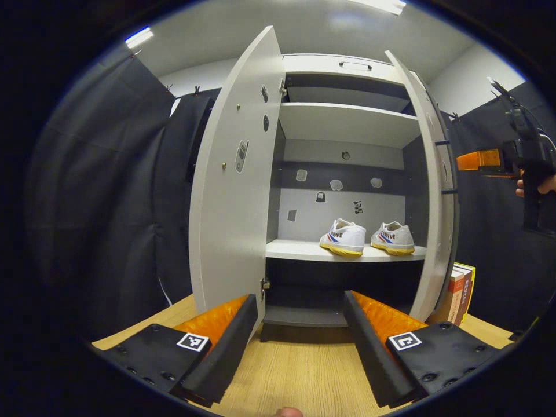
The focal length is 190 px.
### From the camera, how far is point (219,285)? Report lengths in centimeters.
19.1

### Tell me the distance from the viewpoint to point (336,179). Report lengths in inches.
26.3

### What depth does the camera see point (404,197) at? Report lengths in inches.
24.2

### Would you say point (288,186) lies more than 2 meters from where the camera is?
nope

